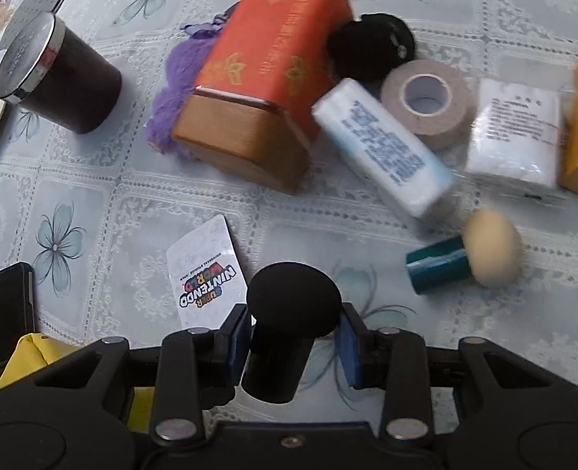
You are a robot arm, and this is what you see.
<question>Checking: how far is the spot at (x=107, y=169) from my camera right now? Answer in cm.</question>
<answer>29.8</answer>
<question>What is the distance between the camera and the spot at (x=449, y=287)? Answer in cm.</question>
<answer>20.2</answer>
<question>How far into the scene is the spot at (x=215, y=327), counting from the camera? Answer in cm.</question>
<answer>24.3</answer>
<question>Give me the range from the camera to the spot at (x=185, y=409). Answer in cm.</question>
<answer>6.4</answer>
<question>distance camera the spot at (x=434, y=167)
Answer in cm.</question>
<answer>16.4</answer>
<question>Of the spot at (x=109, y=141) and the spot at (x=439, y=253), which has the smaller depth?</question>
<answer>spot at (x=439, y=253)</answer>
